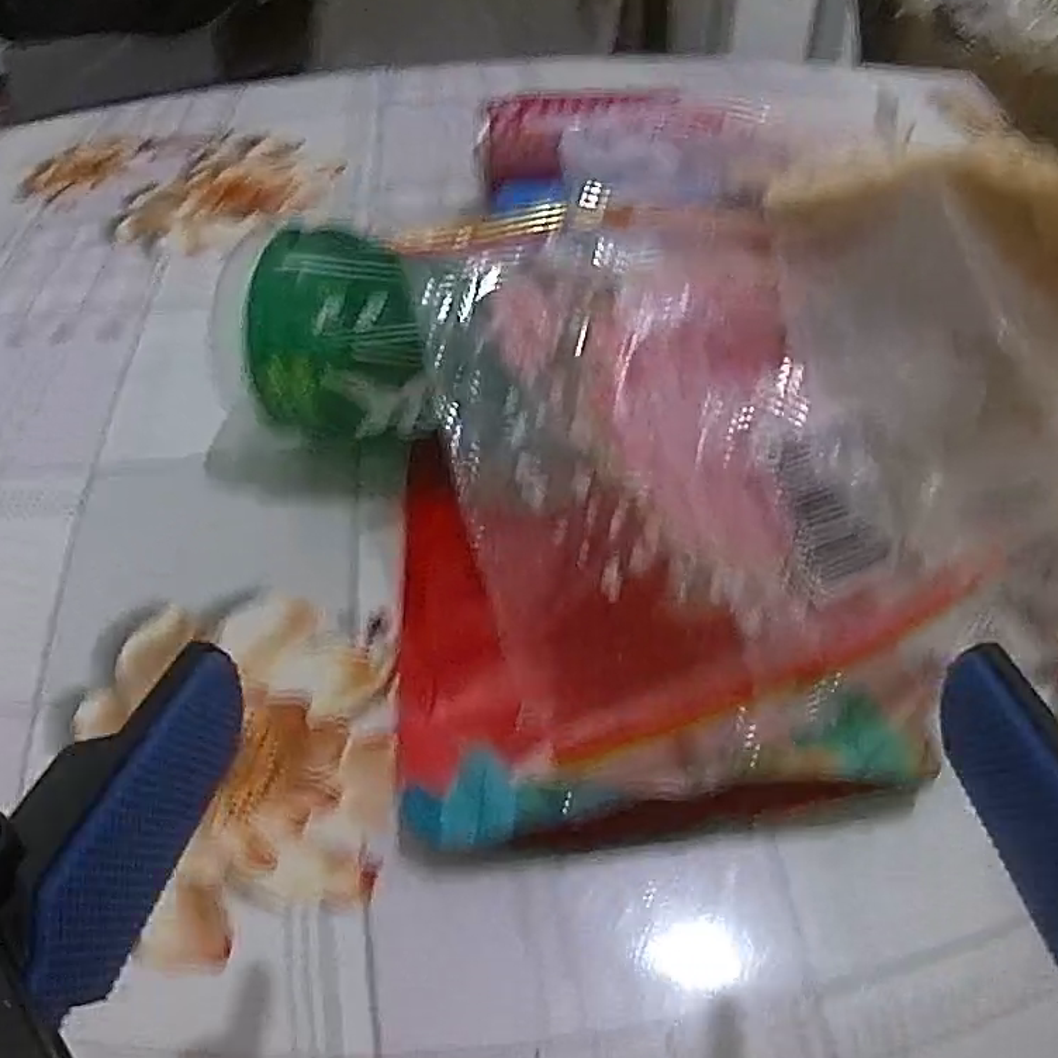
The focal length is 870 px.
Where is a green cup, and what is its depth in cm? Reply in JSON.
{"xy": [311, 307], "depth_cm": 24.5}
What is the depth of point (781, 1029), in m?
0.155
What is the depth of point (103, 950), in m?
0.064
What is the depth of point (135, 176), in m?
0.407
